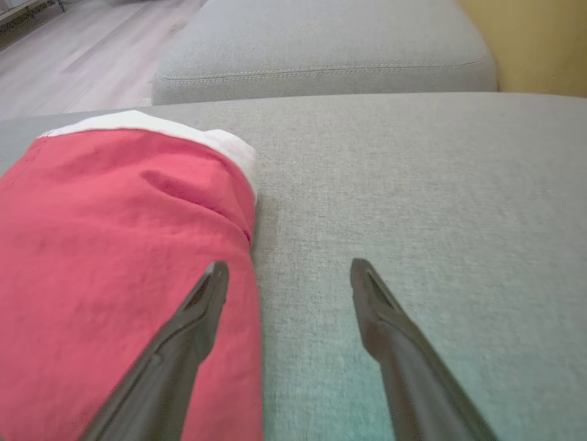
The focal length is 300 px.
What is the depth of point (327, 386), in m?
0.135
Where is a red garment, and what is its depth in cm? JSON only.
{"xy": [86, 244], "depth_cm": 12.8}
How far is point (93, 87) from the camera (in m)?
1.303
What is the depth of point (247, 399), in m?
0.121
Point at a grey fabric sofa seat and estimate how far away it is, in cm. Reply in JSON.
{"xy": [257, 48], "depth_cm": 45.7}
